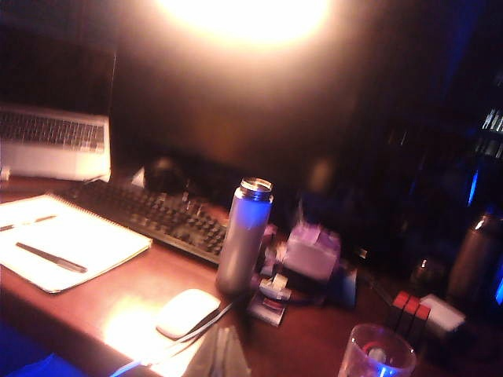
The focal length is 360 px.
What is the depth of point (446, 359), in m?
0.597
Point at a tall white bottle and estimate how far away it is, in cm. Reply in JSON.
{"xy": [252, 202], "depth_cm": 59.4}
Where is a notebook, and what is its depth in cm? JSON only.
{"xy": [68, 232], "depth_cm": 69.4}
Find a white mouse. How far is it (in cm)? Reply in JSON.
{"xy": [192, 305], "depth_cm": 56.3}
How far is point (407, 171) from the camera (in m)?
0.905
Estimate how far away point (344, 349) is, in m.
0.566
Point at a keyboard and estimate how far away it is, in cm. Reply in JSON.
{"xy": [175, 221], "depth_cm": 79.6}
